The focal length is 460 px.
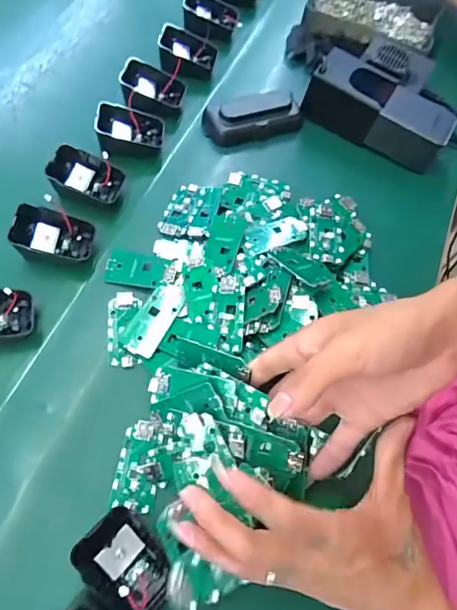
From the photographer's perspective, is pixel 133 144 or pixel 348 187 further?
pixel 348 187

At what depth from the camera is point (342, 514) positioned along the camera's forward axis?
0.919 feet

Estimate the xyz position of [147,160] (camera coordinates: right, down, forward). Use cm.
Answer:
(-8.6, -15.4, 47.2)

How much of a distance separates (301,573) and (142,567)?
0.354 ft

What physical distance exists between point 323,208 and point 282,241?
2.26 inches

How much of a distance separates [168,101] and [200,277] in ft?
0.773

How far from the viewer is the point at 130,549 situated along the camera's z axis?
315 millimetres

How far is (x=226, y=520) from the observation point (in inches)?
10.97

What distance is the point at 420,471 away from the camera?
425mm

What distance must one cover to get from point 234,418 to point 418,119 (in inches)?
14.06

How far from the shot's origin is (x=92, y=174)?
0.441 metres

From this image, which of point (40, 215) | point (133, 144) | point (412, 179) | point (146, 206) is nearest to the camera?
point (40, 215)

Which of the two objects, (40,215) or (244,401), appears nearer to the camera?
(244,401)

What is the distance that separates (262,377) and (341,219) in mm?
189

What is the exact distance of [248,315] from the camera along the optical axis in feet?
1.246

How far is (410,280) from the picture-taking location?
23.97 inches

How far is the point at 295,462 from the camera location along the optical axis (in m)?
0.320

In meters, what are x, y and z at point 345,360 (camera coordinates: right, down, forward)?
(0.066, 0.030, 0.261)

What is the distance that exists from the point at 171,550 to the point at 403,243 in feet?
1.461

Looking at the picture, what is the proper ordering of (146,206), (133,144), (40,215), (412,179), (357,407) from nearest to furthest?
(357,407) → (40,215) → (133,144) → (412,179) → (146,206)

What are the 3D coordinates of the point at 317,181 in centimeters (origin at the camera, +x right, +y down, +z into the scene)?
(10.2, -14.4, 51.9)

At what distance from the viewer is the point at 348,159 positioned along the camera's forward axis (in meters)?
0.504
